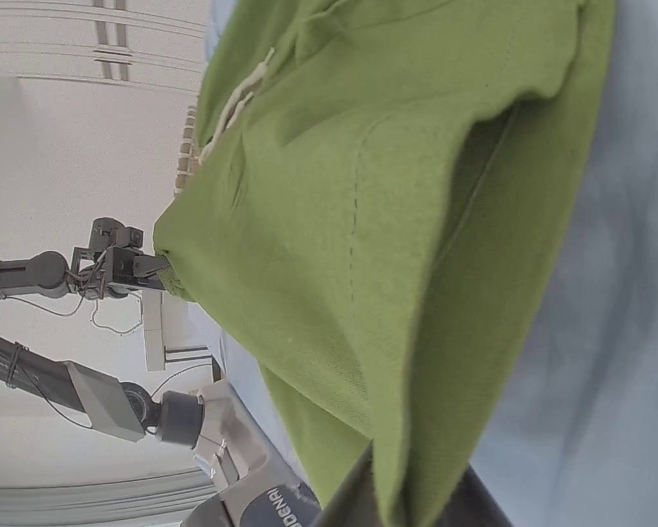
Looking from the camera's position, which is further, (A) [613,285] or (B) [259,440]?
(B) [259,440]

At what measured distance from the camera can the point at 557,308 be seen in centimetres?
8.1

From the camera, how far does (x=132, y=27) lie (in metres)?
1.515

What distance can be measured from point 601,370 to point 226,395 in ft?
1.680

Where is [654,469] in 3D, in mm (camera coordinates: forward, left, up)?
(52, -81, -55)

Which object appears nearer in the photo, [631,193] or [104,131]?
[631,193]

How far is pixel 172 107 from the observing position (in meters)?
2.376

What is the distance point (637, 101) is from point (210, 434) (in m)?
0.566

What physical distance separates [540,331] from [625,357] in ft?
0.086

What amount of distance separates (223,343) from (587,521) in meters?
0.526

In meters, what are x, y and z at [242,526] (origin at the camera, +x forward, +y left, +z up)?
(0.232, 0.079, -0.209)

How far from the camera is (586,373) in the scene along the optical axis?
2.85 inches

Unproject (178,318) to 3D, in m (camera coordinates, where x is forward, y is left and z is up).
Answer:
(3.289, 1.511, -0.534)

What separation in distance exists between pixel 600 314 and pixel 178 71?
2.552m

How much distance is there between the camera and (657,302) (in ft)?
0.183

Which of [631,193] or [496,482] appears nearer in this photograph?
[631,193]

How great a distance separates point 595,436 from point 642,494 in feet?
0.073

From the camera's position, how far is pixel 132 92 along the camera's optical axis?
2182mm

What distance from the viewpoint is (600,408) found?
6.8 cm

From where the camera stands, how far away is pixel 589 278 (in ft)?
0.239

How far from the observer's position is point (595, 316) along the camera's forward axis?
0.233 ft

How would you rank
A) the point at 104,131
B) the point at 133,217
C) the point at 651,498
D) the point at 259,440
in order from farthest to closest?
the point at 133,217 → the point at 104,131 → the point at 259,440 → the point at 651,498

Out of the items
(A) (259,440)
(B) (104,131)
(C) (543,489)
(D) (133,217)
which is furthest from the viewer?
(D) (133,217)
